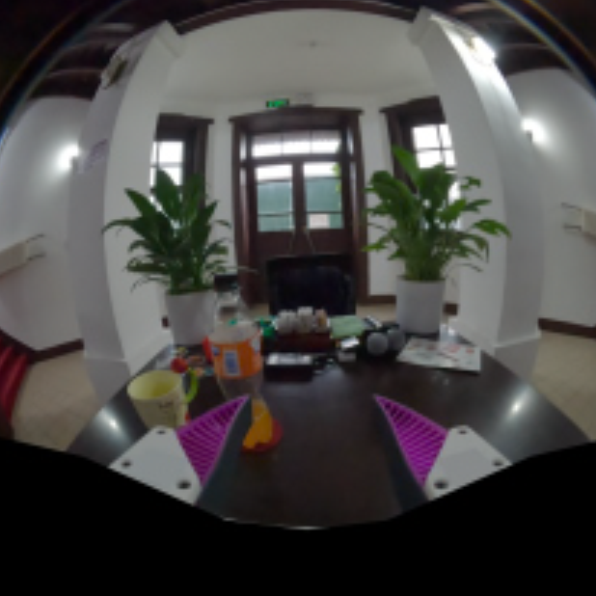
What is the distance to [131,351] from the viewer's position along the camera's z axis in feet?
4.000

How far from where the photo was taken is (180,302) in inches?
25.95

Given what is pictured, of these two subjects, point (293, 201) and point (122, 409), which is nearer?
point (122, 409)

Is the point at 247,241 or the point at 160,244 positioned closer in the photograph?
the point at 160,244

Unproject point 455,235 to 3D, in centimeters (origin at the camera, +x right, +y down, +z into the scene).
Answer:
(49.4, -19.8, 66.6)

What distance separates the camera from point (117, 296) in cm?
112.3

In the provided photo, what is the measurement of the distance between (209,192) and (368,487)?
3740 millimetres

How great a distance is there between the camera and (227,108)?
9.559ft

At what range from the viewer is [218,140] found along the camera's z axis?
305.6 centimetres

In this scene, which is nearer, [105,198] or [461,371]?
[461,371]

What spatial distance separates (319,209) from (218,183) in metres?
1.562

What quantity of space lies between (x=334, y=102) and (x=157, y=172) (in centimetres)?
352.7

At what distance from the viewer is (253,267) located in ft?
12.797

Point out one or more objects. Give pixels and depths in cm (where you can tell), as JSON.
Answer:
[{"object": "dark glossy table", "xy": [331, 470], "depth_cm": 26.7}, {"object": "orange container", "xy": [235, 357]}, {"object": "yellow cup", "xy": [157, 397]}, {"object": "dark wooden door", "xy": [296, 195], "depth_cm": 361.8}]

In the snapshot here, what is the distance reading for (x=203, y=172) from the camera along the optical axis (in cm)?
310.5

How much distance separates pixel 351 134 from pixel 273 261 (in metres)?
2.925

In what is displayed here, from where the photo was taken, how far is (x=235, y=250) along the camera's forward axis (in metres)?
3.439

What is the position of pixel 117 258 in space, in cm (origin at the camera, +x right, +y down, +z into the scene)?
(-100.2, -21.6, 111.5)
